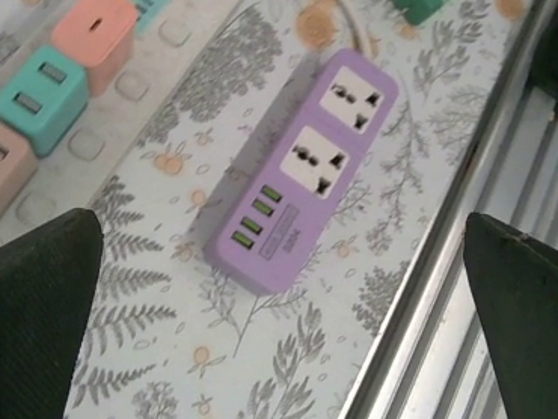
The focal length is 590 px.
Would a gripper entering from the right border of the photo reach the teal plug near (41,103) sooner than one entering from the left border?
no

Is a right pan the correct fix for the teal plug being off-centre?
no

